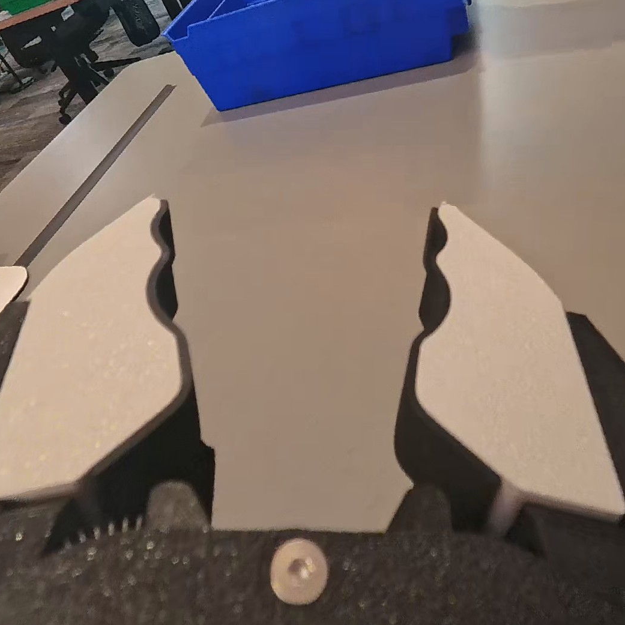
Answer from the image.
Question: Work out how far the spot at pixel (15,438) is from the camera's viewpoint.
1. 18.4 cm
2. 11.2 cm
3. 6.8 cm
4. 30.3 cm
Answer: 3. 6.8 cm

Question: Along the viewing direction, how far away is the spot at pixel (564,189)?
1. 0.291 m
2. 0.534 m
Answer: 1. 0.291 m

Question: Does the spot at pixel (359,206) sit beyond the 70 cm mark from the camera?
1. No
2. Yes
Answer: 1. No

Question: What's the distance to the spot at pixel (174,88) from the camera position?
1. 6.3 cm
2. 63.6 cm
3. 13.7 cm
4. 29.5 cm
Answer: 2. 63.6 cm

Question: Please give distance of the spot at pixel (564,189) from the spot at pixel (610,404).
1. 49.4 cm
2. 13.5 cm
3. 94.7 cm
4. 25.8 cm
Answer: 4. 25.8 cm

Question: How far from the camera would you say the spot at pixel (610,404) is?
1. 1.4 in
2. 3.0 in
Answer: 2. 3.0 in

